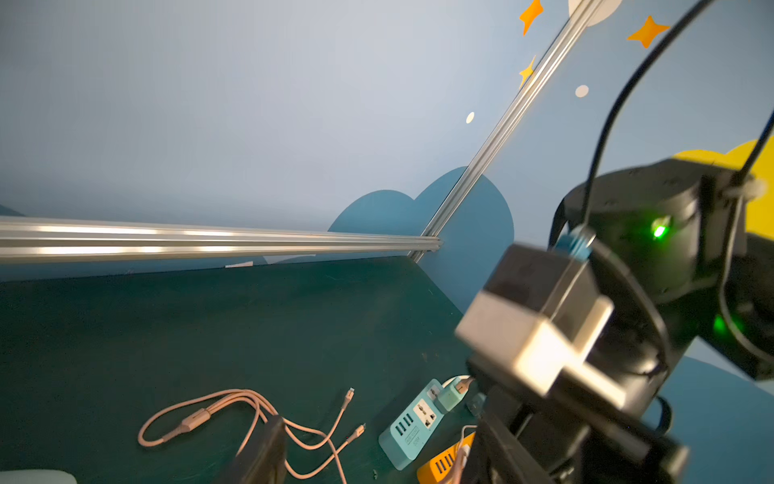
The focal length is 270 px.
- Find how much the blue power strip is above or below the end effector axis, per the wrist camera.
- 10.6 inches down
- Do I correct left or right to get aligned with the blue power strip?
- right
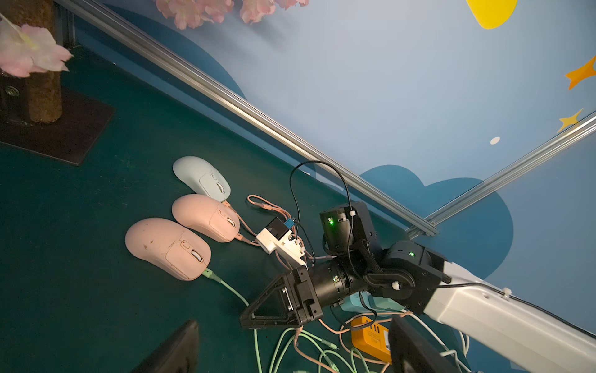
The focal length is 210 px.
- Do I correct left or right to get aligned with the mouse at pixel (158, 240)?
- left
